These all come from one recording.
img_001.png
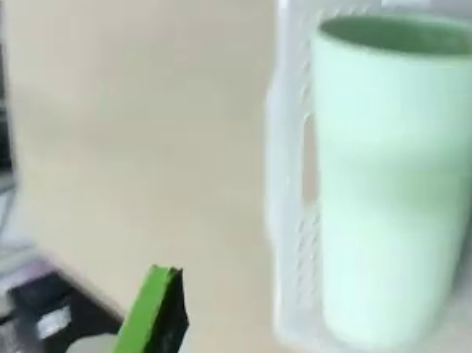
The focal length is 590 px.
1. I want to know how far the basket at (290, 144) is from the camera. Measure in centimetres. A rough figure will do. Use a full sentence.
The camera depth at the basket at (290, 144) is 28 centimeters.
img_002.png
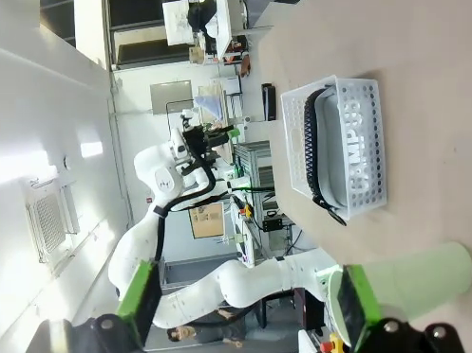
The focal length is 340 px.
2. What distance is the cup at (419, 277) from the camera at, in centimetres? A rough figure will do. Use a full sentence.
The distance from the camera to the cup at (419, 277) is 30 centimeters.
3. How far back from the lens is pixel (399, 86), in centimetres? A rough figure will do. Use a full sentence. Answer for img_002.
Measured from the camera, pixel (399, 86) is 42 centimeters away.
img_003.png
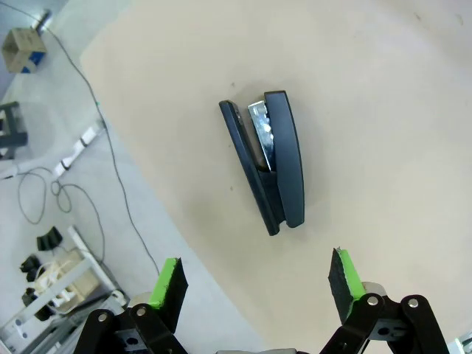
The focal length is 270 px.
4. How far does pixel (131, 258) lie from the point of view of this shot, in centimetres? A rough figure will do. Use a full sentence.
From the viewpoint of this photo, pixel (131, 258) is 144 centimeters away.
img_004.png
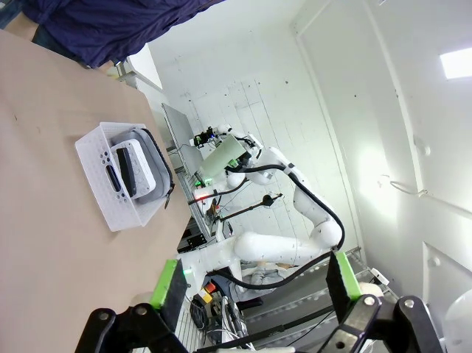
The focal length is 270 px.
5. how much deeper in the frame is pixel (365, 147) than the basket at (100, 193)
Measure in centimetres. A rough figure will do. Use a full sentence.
The offset in depth of pixel (365, 147) relative to the basket at (100, 193) is 223 centimeters.
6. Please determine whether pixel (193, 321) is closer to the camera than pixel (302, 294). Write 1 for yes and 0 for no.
1
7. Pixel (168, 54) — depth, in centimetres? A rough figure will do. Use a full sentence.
Looking through the camera, pixel (168, 54) is about 320 centimeters away.
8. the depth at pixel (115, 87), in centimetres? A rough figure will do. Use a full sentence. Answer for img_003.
In camera coordinates, pixel (115, 87) has a depth of 25 centimeters.
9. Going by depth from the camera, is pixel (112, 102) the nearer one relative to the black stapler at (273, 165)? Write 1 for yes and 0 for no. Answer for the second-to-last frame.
0
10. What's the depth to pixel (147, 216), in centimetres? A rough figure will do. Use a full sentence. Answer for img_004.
Along the camera's viewing axis, pixel (147, 216) is 52 centimeters out.
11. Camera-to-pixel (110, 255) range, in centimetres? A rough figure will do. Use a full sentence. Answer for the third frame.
The range from the camera to pixel (110, 255) is 147 centimeters.
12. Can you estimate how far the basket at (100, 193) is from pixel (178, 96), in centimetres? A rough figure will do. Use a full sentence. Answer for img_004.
The estimated distance from the basket at (100, 193) to pixel (178, 96) is 311 centimeters.
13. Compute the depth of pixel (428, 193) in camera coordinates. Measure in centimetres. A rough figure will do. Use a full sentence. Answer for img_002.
Pixel (428, 193) has a depth from the camera of 39 centimeters.
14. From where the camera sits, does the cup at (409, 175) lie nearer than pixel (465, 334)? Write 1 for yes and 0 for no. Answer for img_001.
1
